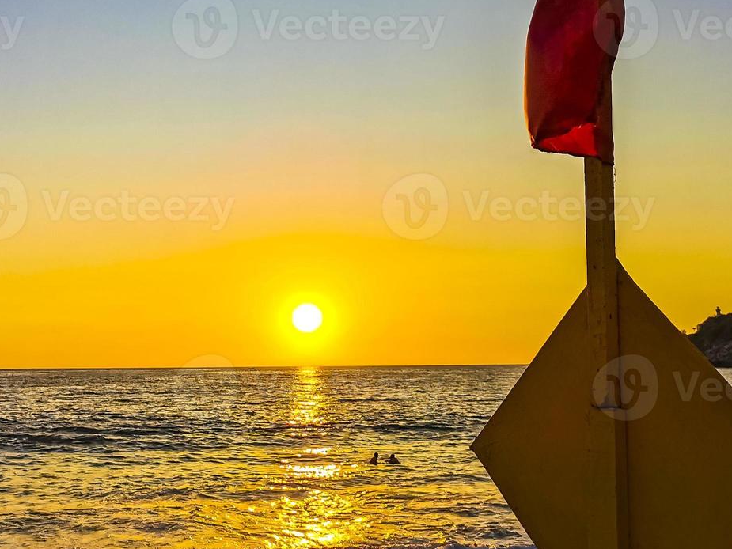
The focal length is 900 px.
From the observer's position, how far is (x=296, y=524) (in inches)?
658

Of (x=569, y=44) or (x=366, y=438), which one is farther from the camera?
(x=366, y=438)

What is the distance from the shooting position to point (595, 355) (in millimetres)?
2936

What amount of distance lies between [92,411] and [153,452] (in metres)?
26.1

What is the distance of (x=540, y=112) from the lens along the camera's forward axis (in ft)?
9.80

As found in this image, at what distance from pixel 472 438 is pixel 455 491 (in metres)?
18.1

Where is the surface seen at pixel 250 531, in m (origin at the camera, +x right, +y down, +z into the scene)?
(-2.04, 4.50, 15.88)

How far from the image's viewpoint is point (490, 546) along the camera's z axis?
14379 mm

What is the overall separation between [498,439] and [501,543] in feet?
39.8

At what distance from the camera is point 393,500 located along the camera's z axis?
19.9 meters

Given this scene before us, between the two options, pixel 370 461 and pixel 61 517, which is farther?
pixel 370 461

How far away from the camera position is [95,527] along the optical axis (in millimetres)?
16286

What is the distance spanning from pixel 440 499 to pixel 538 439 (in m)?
17.1

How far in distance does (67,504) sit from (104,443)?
18.1 meters

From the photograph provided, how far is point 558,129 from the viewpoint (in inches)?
116

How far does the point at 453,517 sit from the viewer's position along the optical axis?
17.2 meters

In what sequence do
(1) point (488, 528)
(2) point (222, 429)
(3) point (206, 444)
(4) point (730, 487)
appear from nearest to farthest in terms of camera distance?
(4) point (730, 487) → (1) point (488, 528) → (3) point (206, 444) → (2) point (222, 429)

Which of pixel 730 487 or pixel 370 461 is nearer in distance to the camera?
pixel 730 487

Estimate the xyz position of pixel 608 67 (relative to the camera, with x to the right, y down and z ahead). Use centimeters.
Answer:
(78, -67, 293)

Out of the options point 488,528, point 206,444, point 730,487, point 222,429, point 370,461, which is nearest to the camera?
point 730,487

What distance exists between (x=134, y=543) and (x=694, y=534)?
43.5ft

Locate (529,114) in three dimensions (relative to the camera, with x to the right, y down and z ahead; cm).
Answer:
(54, -54, 303)

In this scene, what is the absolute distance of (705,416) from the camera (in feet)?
9.20
